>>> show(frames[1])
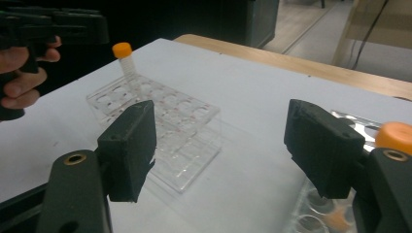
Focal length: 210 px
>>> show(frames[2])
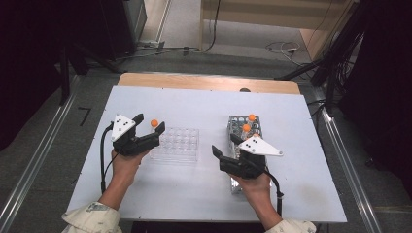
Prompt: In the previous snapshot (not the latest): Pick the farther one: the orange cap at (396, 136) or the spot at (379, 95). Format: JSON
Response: {"value": "spot at (379, 95)"}

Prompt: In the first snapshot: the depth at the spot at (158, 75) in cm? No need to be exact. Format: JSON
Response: {"value_cm": 44}

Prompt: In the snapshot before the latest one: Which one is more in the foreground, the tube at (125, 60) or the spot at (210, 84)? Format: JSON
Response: {"value": "tube at (125, 60)"}

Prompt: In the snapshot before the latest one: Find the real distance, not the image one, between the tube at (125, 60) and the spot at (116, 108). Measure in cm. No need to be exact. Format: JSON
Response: {"value_cm": 6}

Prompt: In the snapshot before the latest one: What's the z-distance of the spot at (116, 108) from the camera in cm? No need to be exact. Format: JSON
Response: {"value_cm": 25}

